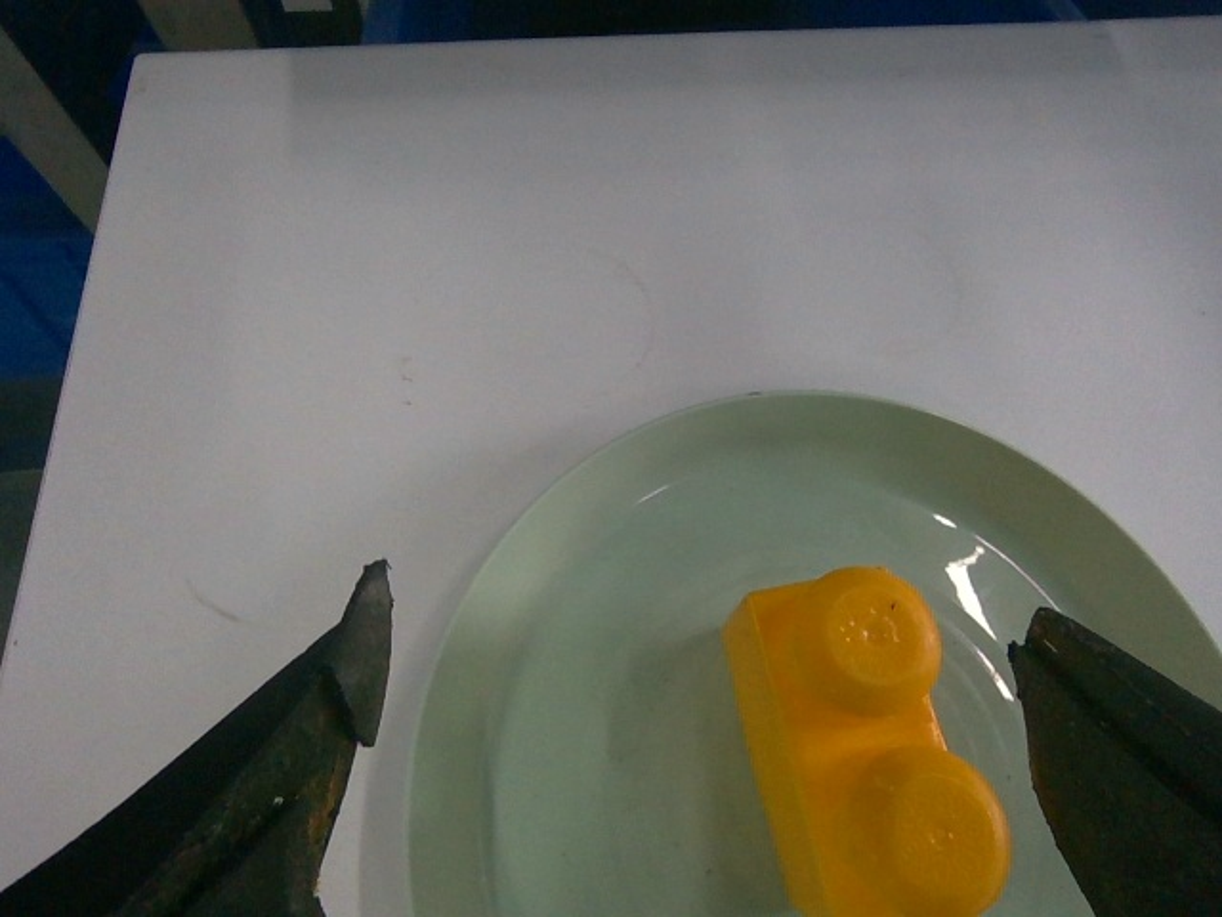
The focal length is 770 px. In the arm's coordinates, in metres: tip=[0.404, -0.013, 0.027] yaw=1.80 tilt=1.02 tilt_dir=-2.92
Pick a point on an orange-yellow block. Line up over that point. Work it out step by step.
Orange-yellow block: at (888, 826)
Going straight down, the gripper lands at: (667, 745)
Error right in the picture ≈ 0.032 m
Error up in the picture ≈ -0.020 m
Picture right, in the arm's axes = (cos(yaw), sin(yaw)) = (cos(1.80), sin(1.80)) = (-0.227, 0.974)
Picture up, in the arm's axes = (-sin(yaw), cos(yaw)) = (-0.974, -0.227)
Move = error right × picture right + error up × picture up = 0.032 × (-0.227, 0.974) + (-0.020) × (-0.974, -0.227) = (0.012, 0.036) m
Goal = tip + move = (0.404, -0.013) + (0.012, 0.036) = (0.416, 0.023) m
Distance to move = √(0.012² + 0.036²) = 0.038 m
Already lined up (within 0.02 m)? 0.038 ≥ 0.02, so no
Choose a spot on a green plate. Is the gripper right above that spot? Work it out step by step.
Green plate: at (583, 788)
Going straight down, the gripper lands at: (667, 745)
Error right in the picture ≈ -0.018 m
Error up in the picture ≈ -0.008 m
Picture right, in the arm's axes = (cos(yaw), sin(yaw)) = (cos(1.80), sin(1.80)) = (-0.227, 0.974)
Picture up, in the arm's axes = (-sin(yaw), cos(yaw)) = (-0.974, -0.227)
Move = error right × picture right + error up × picture up = -0.018 × (-0.227, 0.974) + (-0.008) × (-0.974, -0.227) = (0.012, -0.016) m
Goal = tip + move = (0.404, -0.013) + (0.012, -0.016) = (0.416, -0.029) m
Distance to move = √(0.012² + (-0.016)²) = 0.02000 m
Lined up (within 0.02 m)? 0.02000 ≥ 0.02, so no
